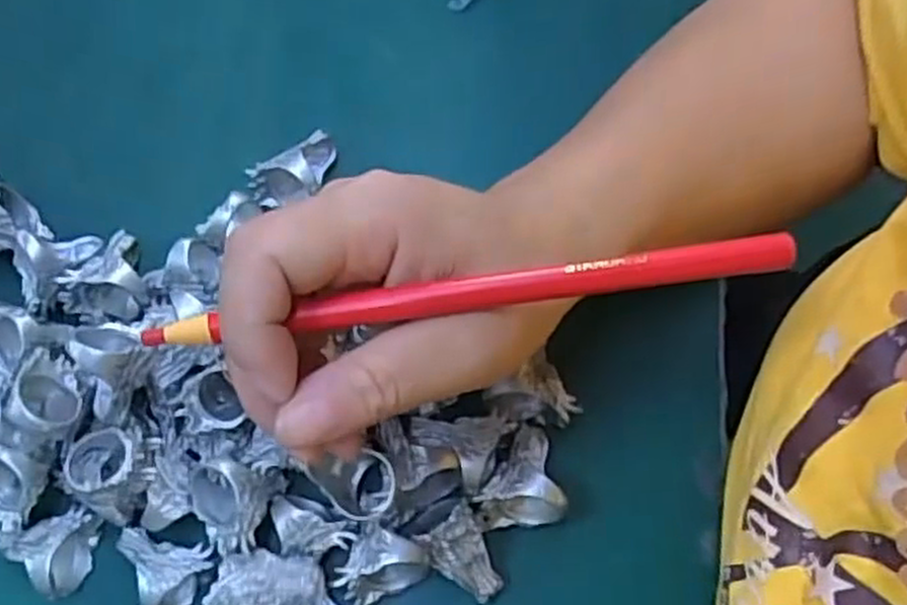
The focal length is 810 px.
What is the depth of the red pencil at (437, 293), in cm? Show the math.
Edge pixels: (139, 339), (797, 252)
Physical size across the line of sight: about 17.5 cm
Size in the image = sqrt((797 - 139)^2 + (339 - 252)^2) = 664 px
Depth = focal length * physical size / size in the image = 810 * 17.5 / 664 = 21.3 cm
